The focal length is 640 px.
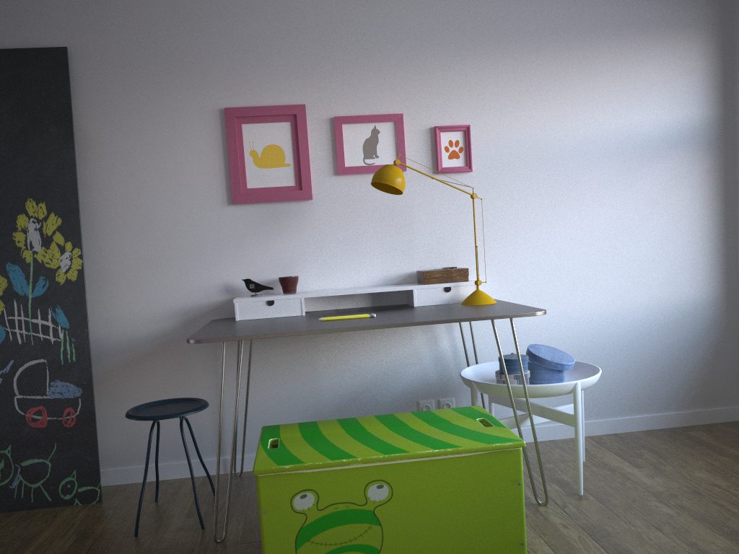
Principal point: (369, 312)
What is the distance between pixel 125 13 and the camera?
2.87 m

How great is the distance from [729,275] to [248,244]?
2.45 meters

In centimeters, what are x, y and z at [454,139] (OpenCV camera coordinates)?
(41, -83, 308)

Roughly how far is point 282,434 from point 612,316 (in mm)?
1915

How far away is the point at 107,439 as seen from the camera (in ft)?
9.91

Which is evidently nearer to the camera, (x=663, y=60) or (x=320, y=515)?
(x=320, y=515)

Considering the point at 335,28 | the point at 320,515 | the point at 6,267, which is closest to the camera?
the point at 320,515

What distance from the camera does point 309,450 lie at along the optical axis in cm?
197

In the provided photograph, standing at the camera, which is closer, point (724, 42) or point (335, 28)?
point (335, 28)

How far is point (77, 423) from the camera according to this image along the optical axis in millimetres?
2811

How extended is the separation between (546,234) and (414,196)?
0.69 m

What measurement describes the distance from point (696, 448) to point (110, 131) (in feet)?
10.1

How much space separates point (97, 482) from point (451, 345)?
5.73ft

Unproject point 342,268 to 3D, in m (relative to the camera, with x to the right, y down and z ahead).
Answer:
(-0.13, -0.21, 3.08)

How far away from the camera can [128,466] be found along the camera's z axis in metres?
3.04

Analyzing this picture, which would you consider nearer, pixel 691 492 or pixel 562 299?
pixel 691 492

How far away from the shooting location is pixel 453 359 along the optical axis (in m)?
3.18

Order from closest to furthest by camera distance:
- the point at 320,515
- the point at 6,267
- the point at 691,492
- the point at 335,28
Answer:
the point at 320,515 → the point at 691,492 → the point at 6,267 → the point at 335,28

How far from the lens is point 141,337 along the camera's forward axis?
3.00 metres

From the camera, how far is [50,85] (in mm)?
2818

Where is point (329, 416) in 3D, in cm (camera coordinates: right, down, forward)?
(-20, 51, 313)

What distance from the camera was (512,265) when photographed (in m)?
3.17

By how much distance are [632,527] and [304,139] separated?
83.5 inches
